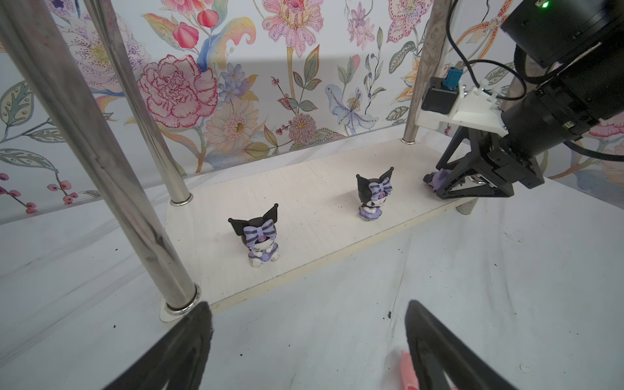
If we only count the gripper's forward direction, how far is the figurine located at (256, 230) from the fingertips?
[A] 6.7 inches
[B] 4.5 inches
[B]
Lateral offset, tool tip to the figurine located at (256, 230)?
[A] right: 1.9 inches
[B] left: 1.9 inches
[B]
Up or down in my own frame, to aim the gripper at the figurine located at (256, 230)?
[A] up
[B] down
[B]
